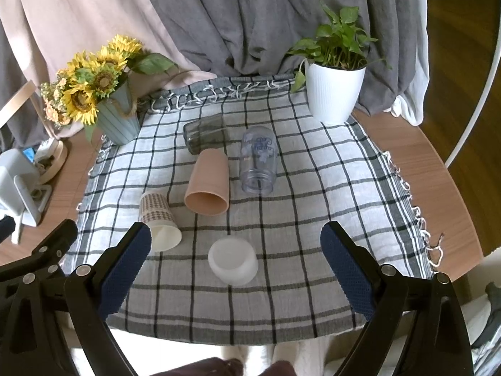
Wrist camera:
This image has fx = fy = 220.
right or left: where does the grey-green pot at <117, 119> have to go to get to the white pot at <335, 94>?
right

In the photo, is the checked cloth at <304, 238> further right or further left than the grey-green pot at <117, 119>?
right

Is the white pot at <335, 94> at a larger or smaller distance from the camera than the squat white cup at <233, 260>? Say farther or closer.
farther

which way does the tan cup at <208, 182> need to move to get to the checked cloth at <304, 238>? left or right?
right

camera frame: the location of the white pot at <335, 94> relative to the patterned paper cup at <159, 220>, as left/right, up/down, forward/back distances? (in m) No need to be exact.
0.33 meters to the right / 0.24 meters up / 0.10 meters forward

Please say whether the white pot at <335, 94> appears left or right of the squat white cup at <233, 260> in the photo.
right

